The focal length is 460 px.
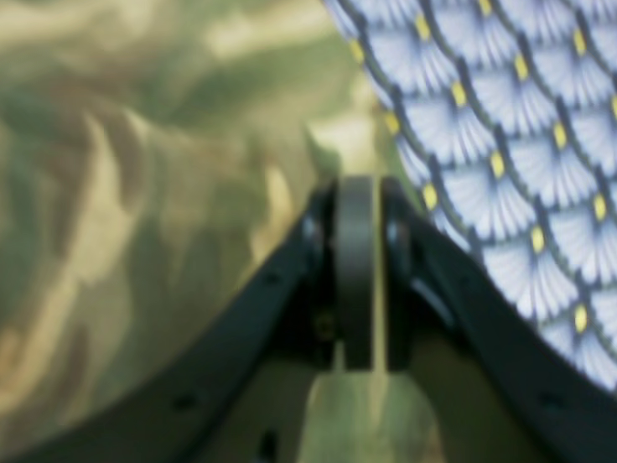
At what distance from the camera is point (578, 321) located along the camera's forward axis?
135 mm

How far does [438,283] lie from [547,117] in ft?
0.356

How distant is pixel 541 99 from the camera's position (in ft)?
0.512

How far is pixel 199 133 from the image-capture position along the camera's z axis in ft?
0.508

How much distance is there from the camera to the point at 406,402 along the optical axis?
0.131m

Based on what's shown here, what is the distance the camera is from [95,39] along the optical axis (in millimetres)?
163

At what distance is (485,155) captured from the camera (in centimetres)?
15.1

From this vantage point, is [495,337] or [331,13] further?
[331,13]

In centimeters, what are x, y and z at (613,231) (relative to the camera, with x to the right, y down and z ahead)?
(10.3, 0.0, 14.3)

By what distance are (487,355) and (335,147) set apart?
3.99 inches

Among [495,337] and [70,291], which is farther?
[70,291]

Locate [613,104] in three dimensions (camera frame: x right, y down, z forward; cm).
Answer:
(11.1, -4.7, 15.5)

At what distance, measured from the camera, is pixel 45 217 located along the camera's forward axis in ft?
0.488

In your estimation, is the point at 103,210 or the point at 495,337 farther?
the point at 103,210

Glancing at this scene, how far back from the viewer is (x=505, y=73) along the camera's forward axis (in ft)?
0.522

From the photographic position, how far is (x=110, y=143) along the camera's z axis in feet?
0.507

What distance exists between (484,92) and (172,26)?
0.109 m

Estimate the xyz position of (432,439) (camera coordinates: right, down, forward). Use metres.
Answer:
(0.036, 0.061, 0.128)

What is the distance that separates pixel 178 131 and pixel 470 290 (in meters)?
0.113

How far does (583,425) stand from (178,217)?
0.407ft

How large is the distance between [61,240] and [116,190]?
21 mm
